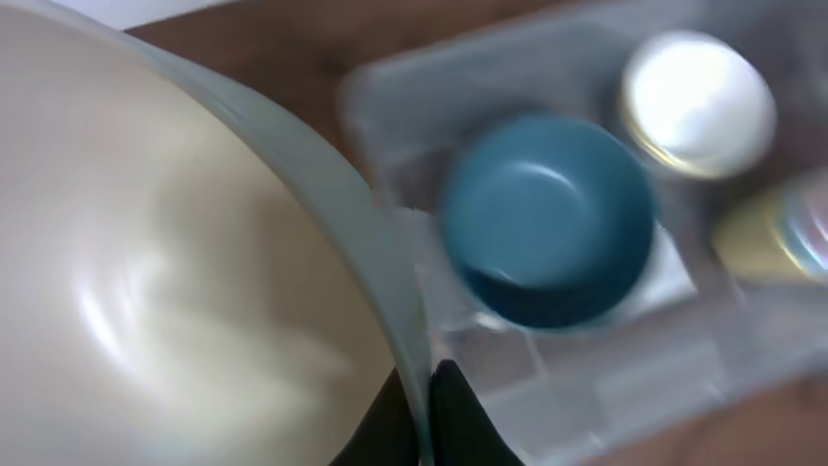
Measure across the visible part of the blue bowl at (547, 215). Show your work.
Physical size ≈ 16.4 cm
Edge pixels: (474, 293), (622, 145)
Apparent size = sqrt((622 - 474)^2 + (293 - 145)^2) = 209 px
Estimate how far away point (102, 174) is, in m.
0.129
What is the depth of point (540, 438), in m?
0.372
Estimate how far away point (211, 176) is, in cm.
13.1
